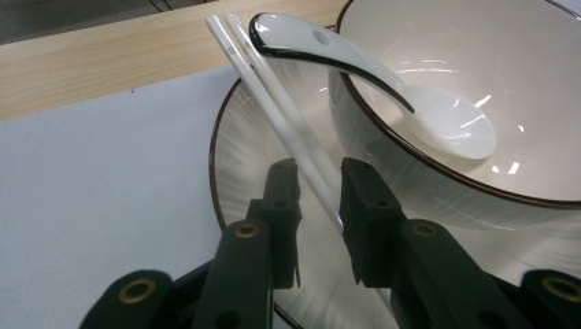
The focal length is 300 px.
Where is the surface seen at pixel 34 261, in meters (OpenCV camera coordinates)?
(-0.114, 0.043, 0.132)

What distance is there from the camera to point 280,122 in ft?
0.404

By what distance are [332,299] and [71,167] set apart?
0.481 feet

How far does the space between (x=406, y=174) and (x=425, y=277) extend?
4.2cm

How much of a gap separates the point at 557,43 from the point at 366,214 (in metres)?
0.129

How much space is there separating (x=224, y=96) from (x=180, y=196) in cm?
6.9

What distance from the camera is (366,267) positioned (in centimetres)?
7.8

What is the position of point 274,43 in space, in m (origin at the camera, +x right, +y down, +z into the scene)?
(-0.004, -0.034, 0.082)

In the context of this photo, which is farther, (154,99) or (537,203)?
(154,99)

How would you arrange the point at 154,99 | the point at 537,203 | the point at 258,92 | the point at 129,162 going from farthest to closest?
the point at 154,99
the point at 129,162
the point at 258,92
the point at 537,203

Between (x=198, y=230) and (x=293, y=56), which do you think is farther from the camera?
(x=198, y=230)

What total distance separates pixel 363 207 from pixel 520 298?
3.6 centimetres

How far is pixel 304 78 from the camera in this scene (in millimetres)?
175

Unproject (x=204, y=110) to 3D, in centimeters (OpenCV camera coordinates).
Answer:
(-5.2, -3.3, 17.9)

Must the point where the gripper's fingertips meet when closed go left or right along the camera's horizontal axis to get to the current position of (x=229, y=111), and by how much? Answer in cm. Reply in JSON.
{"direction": "left", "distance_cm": 3.9}

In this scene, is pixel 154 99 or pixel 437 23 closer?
pixel 437 23

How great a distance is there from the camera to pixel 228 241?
0.066 m

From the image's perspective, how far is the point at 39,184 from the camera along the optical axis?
15.0cm

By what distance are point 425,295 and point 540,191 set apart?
0.338 feet

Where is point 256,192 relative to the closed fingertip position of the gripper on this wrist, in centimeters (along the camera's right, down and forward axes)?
(-2.6, 0.6, 2.9)

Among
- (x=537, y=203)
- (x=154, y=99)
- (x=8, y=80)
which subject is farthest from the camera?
(x=8, y=80)

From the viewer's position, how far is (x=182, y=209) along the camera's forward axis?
0.148 meters

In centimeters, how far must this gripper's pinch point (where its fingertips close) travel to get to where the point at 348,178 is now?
2.7

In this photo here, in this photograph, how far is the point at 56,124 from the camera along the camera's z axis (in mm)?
168

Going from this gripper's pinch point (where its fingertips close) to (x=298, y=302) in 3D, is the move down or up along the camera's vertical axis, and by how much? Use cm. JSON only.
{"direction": "down", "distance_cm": 4.2}

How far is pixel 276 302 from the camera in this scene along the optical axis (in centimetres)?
9.4

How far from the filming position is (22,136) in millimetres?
163
